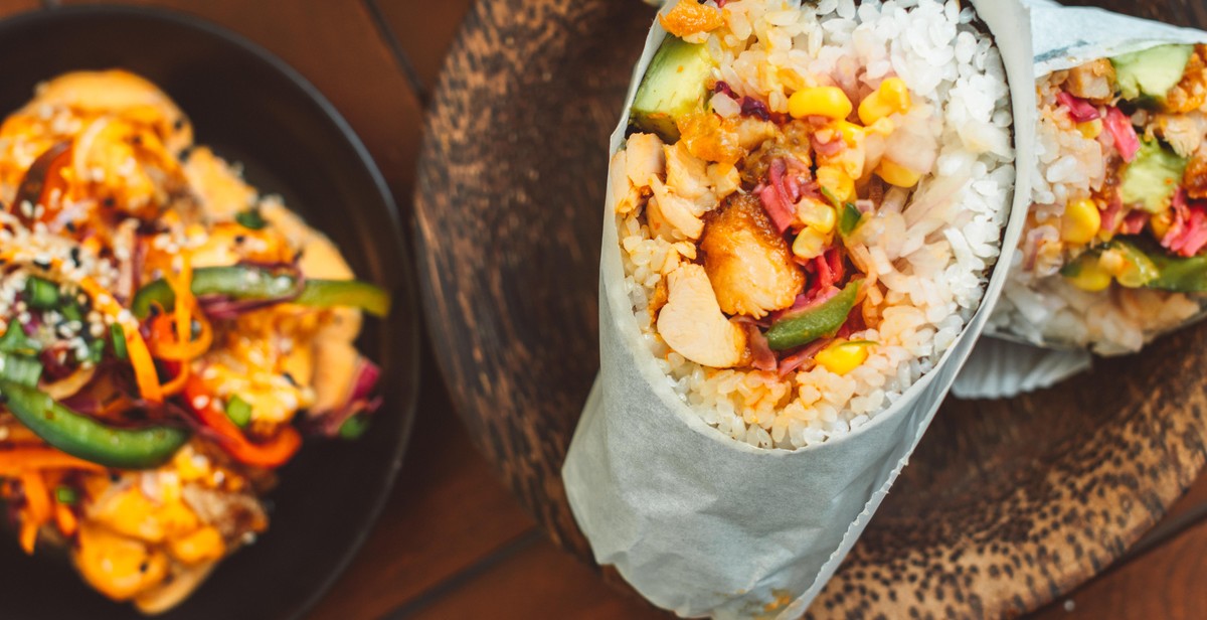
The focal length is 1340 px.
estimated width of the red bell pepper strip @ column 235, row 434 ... 0.006 m
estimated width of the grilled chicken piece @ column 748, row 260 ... 0.014 m
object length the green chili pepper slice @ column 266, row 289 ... 0.055 m
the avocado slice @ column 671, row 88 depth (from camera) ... 0.225 m
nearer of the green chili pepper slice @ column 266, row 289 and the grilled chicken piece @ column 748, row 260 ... The grilled chicken piece
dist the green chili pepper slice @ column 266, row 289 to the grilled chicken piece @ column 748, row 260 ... 0.126 m
